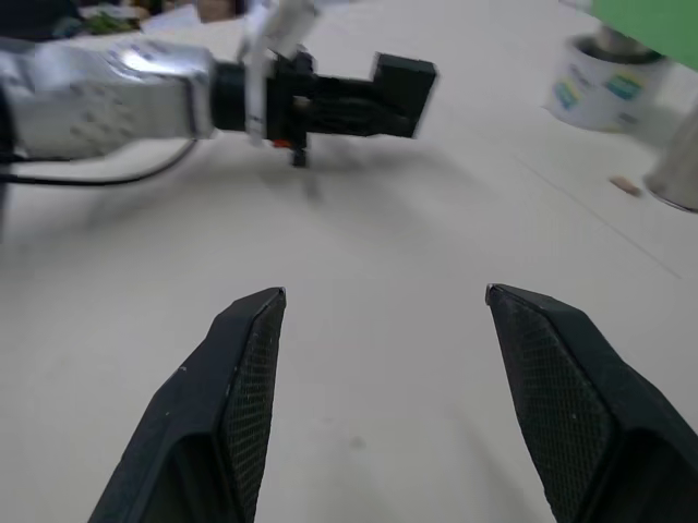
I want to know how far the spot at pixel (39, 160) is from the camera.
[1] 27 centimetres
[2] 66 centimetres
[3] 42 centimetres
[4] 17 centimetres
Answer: [1]
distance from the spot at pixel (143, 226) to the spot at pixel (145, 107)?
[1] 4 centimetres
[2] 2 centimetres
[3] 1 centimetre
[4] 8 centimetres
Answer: [4]
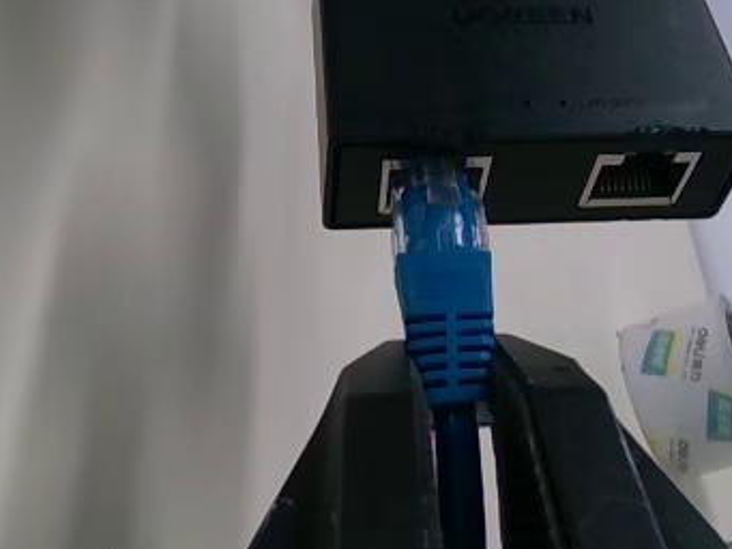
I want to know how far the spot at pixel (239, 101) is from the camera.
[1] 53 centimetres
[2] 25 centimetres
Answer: [2]
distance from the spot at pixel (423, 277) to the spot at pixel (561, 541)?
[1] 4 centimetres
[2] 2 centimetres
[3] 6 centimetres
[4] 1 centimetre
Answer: [1]
